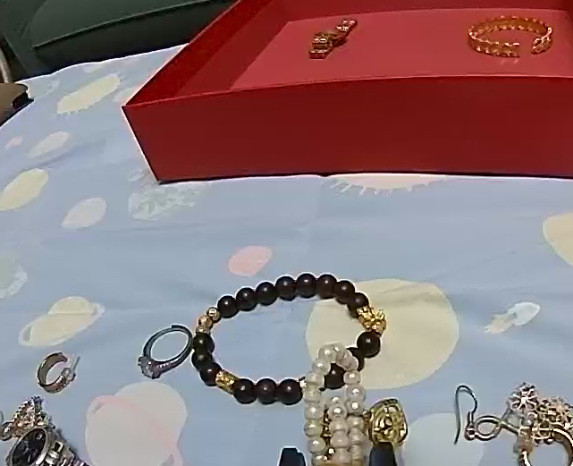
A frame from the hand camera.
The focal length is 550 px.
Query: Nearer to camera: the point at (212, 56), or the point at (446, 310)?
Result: point at (446, 310)
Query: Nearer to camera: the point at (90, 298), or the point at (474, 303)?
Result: point at (474, 303)
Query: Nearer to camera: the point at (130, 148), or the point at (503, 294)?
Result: point at (503, 294)
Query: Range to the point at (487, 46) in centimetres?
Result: 32.2
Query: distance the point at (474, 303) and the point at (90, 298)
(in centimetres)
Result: 16.5
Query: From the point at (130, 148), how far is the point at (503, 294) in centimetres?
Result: 25.1
